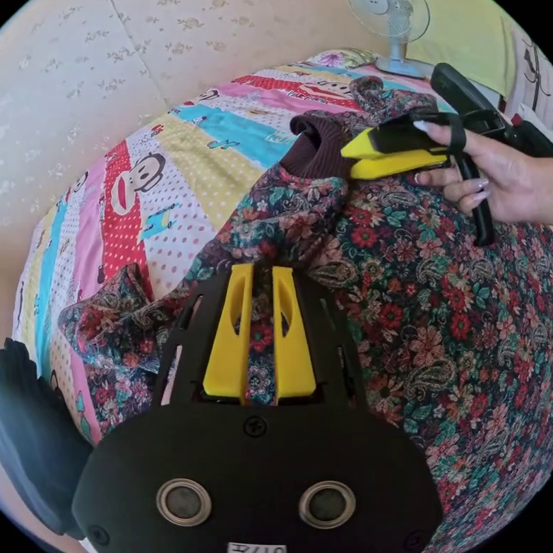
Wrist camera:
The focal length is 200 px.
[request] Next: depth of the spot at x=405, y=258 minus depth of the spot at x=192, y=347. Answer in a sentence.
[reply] The additional distance from the camera to the spot at x=405, y=258, beyond the spot at x=192, y=347, is 0.11 meters.
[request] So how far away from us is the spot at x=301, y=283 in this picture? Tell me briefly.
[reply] The scene depth at the spot at x=301, y=283 is 0.11 meters.
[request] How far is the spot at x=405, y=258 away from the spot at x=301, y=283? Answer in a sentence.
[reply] The 3D distance between the spot at x=405, y=258 and the spot at x=301, y=283 comes to 0.14 meters.
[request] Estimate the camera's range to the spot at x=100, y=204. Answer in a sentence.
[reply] Looking through the camera, the spot at x=100, y=204 is about 0.39 meters away.
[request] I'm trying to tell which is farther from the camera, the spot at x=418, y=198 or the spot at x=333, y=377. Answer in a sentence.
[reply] Comparing the spot at x=418, y=198 with the spot at x=333, y=377, the object at greater depth is the spot at x=418, y=198.
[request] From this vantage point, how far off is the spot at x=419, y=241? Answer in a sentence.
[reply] In camera coordinates, the spot at x=419, y=241 has a depth of 0.19 meters.
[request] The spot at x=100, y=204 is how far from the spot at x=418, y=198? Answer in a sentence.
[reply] The straight-line distance between the spot at x=418, y=198 and the spot at x=100, y=204 is 0.69 meters.
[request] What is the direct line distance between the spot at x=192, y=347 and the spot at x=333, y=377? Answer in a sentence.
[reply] The actual distance between the spot at x=192, y=347 and the spot at x=333, y=377 is close to 0.06 meters.
